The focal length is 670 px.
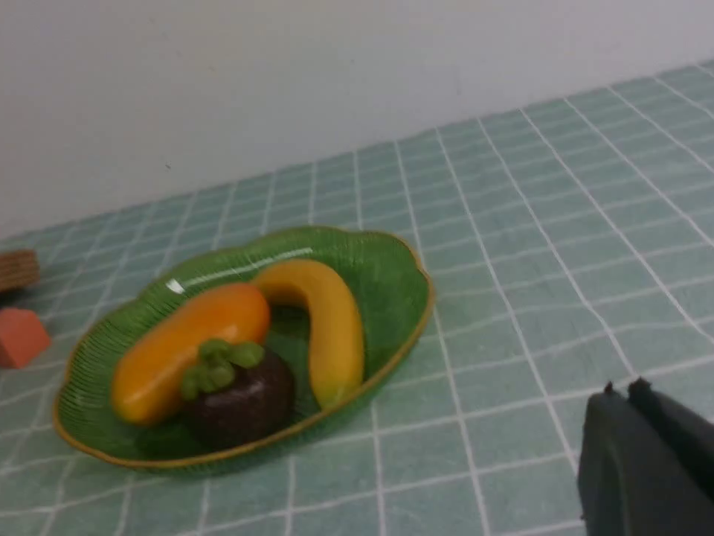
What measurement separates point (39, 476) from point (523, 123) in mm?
559

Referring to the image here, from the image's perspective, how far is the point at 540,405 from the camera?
0.37m

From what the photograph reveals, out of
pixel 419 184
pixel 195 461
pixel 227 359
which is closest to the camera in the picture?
pixel 195 461

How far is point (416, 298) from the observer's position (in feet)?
1.46

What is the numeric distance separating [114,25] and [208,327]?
456mm

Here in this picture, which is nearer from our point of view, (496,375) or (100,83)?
(496,375)

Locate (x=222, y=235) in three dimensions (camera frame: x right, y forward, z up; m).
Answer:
(-0.134, 0.677, 0.032)

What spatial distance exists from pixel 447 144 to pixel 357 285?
0.941 feet

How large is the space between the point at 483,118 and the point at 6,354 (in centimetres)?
53.6

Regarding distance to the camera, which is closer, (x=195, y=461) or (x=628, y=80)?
(x=195, y=461)

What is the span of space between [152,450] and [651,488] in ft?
1.21

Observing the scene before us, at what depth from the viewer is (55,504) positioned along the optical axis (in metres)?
0.40

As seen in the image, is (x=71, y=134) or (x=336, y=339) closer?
(x=336, y=339)

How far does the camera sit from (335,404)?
34.8 centimetres

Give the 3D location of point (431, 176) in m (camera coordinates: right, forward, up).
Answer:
(0.073, 0.669, 0.090)

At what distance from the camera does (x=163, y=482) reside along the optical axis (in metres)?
0.39

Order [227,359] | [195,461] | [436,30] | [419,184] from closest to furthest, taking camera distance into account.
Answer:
[195,461] < [227,359] < [419,184] < [436,30]

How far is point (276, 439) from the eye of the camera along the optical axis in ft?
1.13

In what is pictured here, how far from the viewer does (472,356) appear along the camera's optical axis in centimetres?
41.6

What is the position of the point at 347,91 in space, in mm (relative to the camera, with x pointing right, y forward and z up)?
(-10, 763, 199)

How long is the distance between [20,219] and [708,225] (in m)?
0.76

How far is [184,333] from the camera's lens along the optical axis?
1.360 feet

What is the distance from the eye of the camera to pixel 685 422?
0.10 metres
